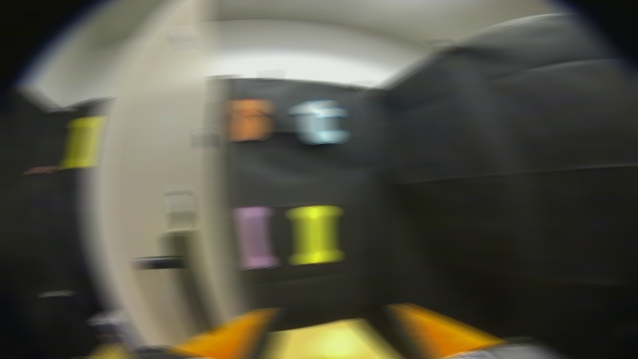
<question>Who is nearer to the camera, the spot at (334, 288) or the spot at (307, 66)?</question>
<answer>spot at (334, 288)</answer>
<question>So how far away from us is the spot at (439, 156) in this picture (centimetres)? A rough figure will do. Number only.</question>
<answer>70</answer>
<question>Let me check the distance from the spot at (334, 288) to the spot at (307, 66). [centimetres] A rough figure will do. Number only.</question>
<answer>125</answer>
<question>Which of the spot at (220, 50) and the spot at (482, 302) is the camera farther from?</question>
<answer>spot at (220, 50)</answer>
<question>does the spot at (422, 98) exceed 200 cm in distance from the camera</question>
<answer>No</answer>
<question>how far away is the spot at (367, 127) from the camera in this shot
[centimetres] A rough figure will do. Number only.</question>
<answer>107</answer>
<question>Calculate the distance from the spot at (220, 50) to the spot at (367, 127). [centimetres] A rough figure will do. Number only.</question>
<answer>94</answer>
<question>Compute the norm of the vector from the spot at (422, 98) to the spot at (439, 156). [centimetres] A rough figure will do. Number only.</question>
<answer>28</answer>
